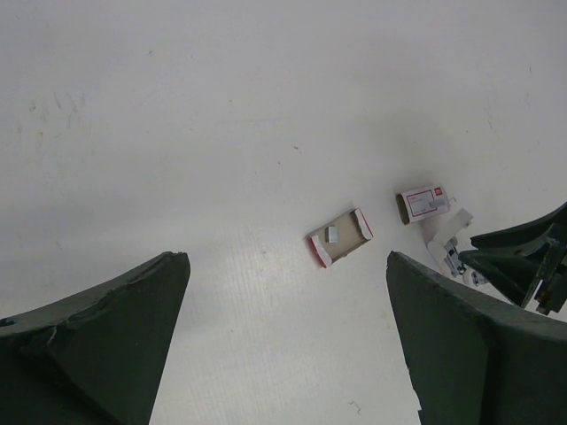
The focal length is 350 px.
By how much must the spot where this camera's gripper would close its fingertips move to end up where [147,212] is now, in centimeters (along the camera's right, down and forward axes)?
(-12.7, -2.1, 17.4)

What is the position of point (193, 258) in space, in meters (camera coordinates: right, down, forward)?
(-0.087, 0.041, 0.333)

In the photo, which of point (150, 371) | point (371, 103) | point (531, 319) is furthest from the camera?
point (371, 103)

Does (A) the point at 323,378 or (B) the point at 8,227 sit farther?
(A) the point at 323,378

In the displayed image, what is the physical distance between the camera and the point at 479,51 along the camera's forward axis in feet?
1.70

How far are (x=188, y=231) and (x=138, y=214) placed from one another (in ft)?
0.16

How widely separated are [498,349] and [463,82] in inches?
20.77

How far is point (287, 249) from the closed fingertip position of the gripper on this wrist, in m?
0.22

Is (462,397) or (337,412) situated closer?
(462,397)

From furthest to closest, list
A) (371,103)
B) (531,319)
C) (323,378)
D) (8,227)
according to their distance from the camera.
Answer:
(371,103) > (323,378) > (8,227) > (531,319)

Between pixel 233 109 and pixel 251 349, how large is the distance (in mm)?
246

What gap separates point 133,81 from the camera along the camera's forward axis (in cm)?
33.3

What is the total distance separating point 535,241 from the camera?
307 mm

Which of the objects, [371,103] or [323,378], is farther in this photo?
[371,103]

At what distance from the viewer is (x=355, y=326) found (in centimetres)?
38.7

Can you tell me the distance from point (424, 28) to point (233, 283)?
43.5 centimetres

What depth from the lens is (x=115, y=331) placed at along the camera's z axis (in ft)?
0.30

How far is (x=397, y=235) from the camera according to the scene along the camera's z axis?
0.42 m

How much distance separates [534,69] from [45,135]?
0.69 m

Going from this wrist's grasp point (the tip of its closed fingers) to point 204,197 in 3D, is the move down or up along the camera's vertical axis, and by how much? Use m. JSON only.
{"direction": "up", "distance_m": 0.036}

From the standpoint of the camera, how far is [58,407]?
2.81 inches

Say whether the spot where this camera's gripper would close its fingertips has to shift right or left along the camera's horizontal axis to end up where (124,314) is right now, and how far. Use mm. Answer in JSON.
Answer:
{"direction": "left", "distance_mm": 44}

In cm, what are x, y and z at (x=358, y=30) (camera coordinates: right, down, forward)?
(9.5, -23.7, 43.9)

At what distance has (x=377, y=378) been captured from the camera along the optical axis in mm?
388

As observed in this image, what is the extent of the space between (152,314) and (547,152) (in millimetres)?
648

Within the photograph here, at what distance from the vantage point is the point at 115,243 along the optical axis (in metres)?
0.31

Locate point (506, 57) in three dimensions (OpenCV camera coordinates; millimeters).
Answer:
(349, -250, 539)
